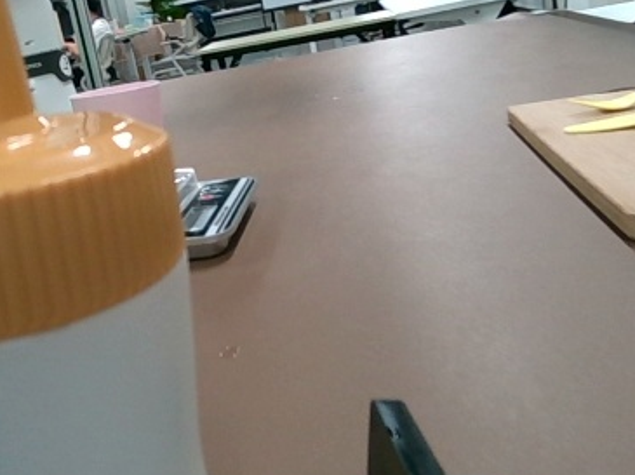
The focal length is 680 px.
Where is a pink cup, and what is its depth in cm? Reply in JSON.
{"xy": [138, 101], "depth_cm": 54.1}
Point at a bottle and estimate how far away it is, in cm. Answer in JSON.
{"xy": [2, 260], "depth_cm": 8.7}
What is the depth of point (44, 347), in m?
0.091
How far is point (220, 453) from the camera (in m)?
0.271
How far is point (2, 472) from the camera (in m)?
0.093
